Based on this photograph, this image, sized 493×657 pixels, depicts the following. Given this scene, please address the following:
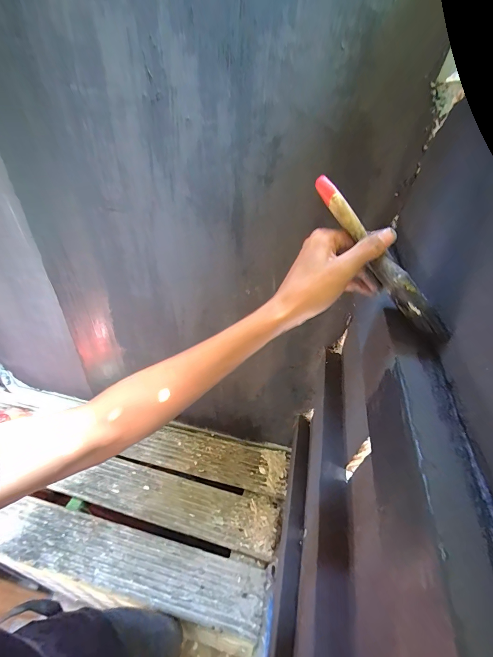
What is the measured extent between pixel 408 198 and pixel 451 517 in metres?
0.45

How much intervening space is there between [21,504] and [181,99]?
1.12 meters

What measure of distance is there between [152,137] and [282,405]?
2.347ft

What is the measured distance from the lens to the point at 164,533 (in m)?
0.85

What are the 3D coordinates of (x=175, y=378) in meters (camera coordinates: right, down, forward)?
(-0.077, 0.054, 0.320)

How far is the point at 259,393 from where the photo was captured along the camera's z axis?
86.5 centimetres

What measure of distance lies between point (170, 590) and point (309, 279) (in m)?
0.90

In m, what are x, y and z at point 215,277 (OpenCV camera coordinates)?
(-0.070, -0.117, 0.678)

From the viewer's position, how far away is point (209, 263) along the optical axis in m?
0.66

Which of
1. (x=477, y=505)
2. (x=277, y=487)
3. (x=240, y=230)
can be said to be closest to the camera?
(x=477, y=505)

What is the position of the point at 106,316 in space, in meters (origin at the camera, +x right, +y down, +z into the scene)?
(-0.383, -0.032, 0.811)

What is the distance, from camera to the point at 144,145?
51.1cm

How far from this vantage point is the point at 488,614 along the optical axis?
143mm

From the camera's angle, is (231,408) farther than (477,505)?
Yes

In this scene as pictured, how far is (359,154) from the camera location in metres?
0.46

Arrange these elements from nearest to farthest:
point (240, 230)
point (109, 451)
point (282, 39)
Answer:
1. point (109, 451)
2. point (282, 39)
3. point (240, 230)

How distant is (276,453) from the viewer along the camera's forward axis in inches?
40.12

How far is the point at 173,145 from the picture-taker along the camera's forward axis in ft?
1.63

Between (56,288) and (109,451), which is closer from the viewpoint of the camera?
(109,451)

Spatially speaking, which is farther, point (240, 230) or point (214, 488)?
point (214, 488)

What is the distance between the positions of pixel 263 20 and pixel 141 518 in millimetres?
1142

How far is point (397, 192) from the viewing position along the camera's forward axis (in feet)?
1.56
